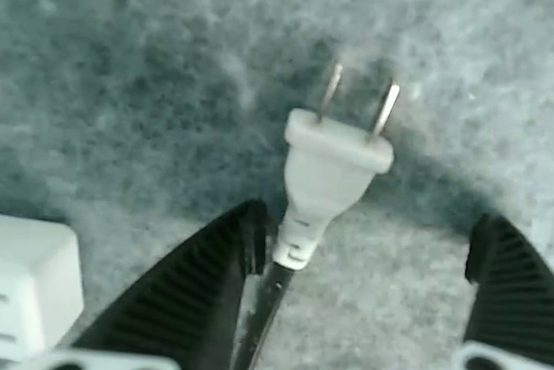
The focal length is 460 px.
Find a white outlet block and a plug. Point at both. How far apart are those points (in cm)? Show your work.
White outlet block: pixel (23, 301), depth ≈ 11.3 cm
Plug: pixel (335, 158), depth ≈ 11.1 cm
Offset in the image plane ≈ 8.3 cm
Depth offset = 11.3 - 11.1 = 0.2 cm
Total distance = sqrt(offset in the image plane^2 + depth offset^2) = sqrt(8.3^2 + 0.2^2) = 8.3 cm
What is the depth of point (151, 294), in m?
0.088
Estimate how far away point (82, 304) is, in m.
0.135
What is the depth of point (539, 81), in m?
0.109
